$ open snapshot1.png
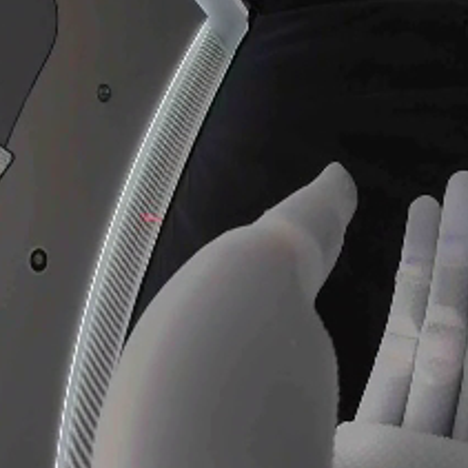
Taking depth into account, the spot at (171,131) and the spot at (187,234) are 1.5 feet apart.
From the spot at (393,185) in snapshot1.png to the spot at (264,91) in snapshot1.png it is 2.5 feet.
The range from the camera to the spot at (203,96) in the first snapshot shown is 5.2 feet.
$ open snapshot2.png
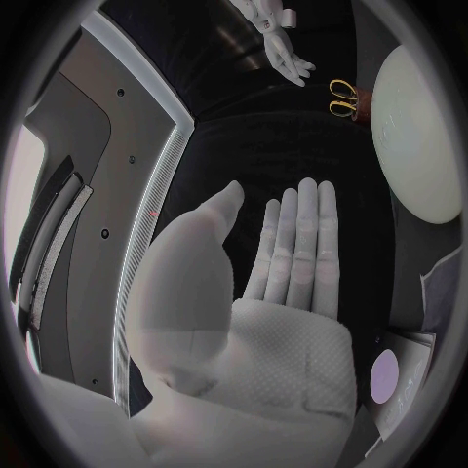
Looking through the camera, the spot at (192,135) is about 4.7 feet away.
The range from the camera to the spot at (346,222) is 1.6 feet.
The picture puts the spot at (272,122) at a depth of 2.8 feet.
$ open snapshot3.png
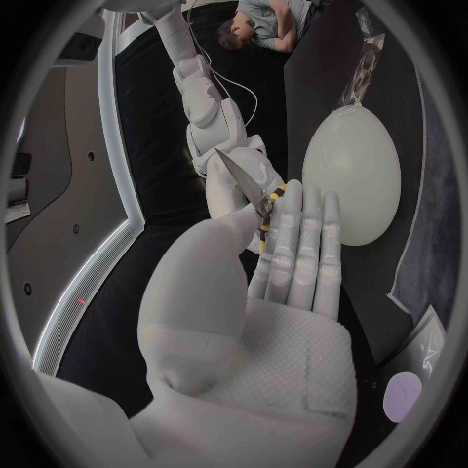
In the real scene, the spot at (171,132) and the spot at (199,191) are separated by 1.8 feet, point to point.
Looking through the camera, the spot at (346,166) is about 0.4 feet away.
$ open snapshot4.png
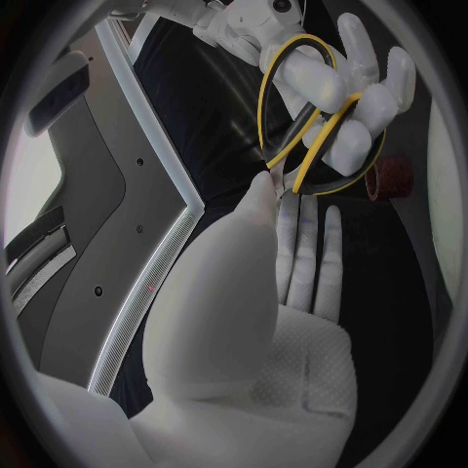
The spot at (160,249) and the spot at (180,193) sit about 1.9 feet from each other.
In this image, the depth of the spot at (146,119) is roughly 3.7 feet.
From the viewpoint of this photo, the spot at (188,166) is 5.0 feet away.
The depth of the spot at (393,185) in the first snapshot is 2.2 feet.
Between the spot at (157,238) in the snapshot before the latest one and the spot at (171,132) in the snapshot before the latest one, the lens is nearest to the spot at (171,132) in the snapshot before the latest one.
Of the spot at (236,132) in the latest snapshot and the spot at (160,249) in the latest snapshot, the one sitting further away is the spot at (160,249) in the latest snapshot.
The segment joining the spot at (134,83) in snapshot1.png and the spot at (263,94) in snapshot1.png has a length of 2.0 feet.
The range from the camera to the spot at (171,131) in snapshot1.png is 5.0 feet.
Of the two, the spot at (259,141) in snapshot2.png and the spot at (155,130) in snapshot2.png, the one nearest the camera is the spot at (259,141) in snapshot2.png.
